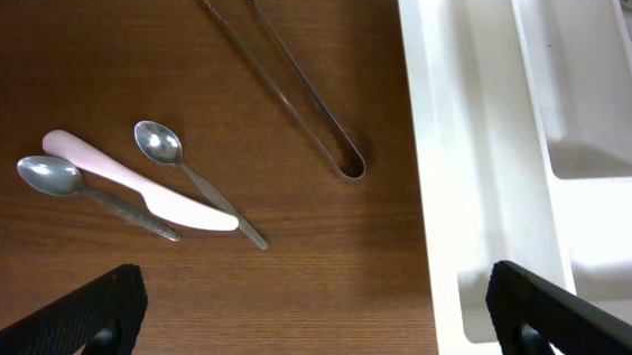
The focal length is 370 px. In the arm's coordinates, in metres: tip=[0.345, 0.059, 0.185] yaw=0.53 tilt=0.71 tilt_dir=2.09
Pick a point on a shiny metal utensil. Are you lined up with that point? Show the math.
Shiny metal utensil: pixel (352, 175)
Where the gripper would land, going straight down: (314, 259)
Gap right in the image ≈ 0.030 m
Gap up in the image ≈ 0.067 m
Image right, in the arm's axes = (cos(yaw), sin(yaw)) = (cos(0.53), sin(0.53)) = (0.863, 0.506)
Image up, in the arm's axes = (-sin(yaw), cos(yaw)) = (-0.506, 0.863)
Move = gap right × image right + gap up × image up = 0.030 × (0.863, 0.506) + 0.067 × (-0.506, 0.863) = (-0.008, 0.073) m
New position = tip + move = (0.345, 0.059) + (-0.008, 0.073) = (0.337, 0.132) m
Distance to move = √((-0.008)² + 0.073²) = 0.073 m
Lined up (within 0.02 m)? 0.073 ≥ 0.02, so no
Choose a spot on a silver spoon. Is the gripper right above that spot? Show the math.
Silver spoon: pixel (157, 140)
Where the gripper would land, going straight down: (314, 259)
Gap right in the image ≈ -0.124 m
Gap up in the image ≈ 0.089 m
Image right, in the arm's axes = (cos(yaw), sin(yaw)) = (cos(0.53), sin(0.53)) = (0.863, 0.506)
Image up, in the arm's axes = (-sin(yaw), cos(yaw)) = (-0.506, 0.863)
Move = gap right × image right + gap up × image up = -0.124 × (0.863, 0.506) + 0.089 × (-0.506, 0.863) = (-0.152, 0.014) m
New position = tip + move = (0.345, 0.059) + (-0.152, 0.014) = (0.193, 0.073) m
Distance to move = √((-0.152)² + 0.014²) = 0.153 m
Lined up (within 0.02 m)? 0.153 ≥ 0.02, so no
